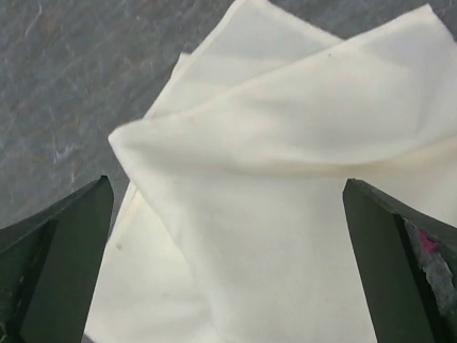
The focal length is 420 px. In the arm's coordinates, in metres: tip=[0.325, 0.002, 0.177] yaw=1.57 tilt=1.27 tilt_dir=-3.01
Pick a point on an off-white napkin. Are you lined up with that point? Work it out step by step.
Off-white napkin: pixel (228, 287)
Where the gripper would land if lowered vertically: (309, 234)
Offset right in the picture: about -0.046 m
Offset up in the picture: about -0.031 m
Picture right, in the arm's axes = (cos(yaw), sin(yaw)) = (cos(1.57), sin(1.57)) = (0.001, 1.000)
Picture up, in the arm's axes = (-sin(yaw), cos(yaw)) = (-1.000, 0.001)
Move = offset right * picture right + offset up * picture up = -0.046 * (0.001, 1.000) + (-0.031) * (-1.000, 0.001) = (0.031, -0.046) m
New position = tip + move = (0.325, 0.002) + (0.031, -0.046) = (0.356, -0.044) m
Distance to move = sqrt(0.031^2 + (-0.046)^2) = 0.055 m
Lined up (within 0.02 m)? 0.055 >= 0.02, so no
